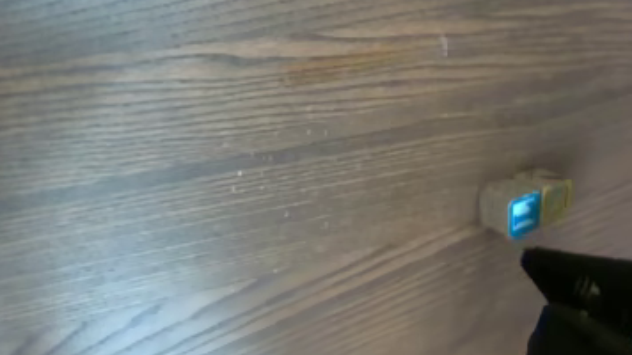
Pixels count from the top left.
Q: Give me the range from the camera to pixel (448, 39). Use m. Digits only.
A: 0.416
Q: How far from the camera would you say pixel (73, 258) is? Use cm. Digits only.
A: 33.1
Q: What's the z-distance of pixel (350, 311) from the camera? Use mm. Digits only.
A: 457
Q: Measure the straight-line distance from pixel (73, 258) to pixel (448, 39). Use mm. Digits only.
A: 290
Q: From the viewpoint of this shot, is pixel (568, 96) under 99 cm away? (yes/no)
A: yes
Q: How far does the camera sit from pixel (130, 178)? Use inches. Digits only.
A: 13.1
